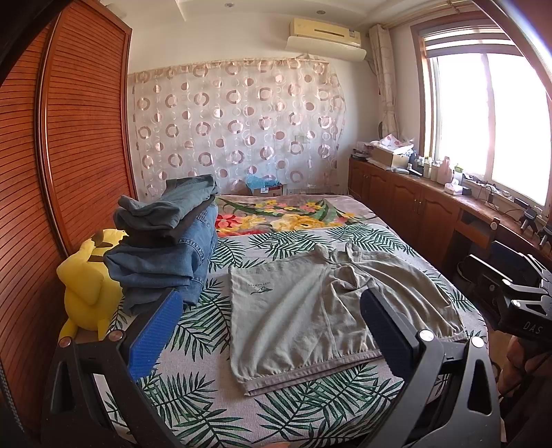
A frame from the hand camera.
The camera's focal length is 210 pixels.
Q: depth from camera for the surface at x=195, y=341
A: It's 0.27 m away.
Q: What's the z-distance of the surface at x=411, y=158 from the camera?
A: Maybe 1.66 m.
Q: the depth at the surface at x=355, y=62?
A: Around 1.78 m.
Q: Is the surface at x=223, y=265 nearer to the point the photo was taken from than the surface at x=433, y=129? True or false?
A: true
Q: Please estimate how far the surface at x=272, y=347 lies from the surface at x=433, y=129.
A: 2.29 m
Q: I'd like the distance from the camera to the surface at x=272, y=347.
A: Roughly 0.26 m from the viewpoint.
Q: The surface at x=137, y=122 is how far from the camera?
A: Looks like 1.76 m.
